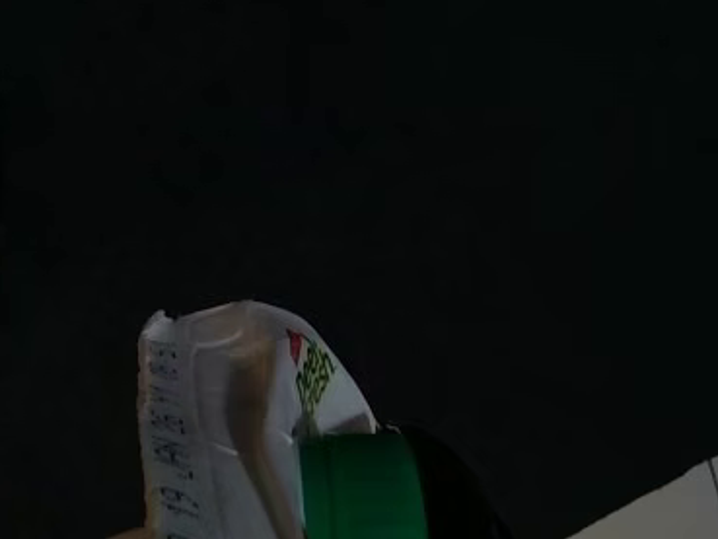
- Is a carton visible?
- yes
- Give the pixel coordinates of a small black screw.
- not in view
